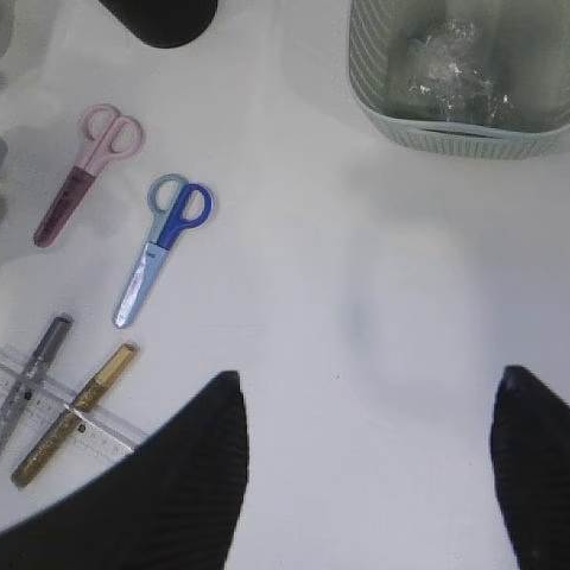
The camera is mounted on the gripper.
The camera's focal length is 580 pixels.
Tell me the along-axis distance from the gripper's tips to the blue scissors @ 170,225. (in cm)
Something like 32 cm.
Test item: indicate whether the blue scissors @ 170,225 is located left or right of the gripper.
The answer is left.
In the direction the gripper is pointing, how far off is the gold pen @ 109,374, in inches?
10 in along the approach axis.
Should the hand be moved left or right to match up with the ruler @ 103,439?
Left, I think.
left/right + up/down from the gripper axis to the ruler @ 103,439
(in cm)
Aligning the claw with the ruler @ 103,439 in gripper coordinates takes 19 cm left and 22 cm down.
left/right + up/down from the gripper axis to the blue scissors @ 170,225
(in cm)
Move the gripper 14 cm left and 8 cm down.
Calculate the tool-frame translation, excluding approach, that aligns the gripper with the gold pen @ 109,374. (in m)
In the gripper's own frame, pointing the fingers straight at the gold pen @ 109,374 calls for a shift of 0.18 m left and 0.18 m down.
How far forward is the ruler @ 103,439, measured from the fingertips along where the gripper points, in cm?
About 24 cm along the axis.
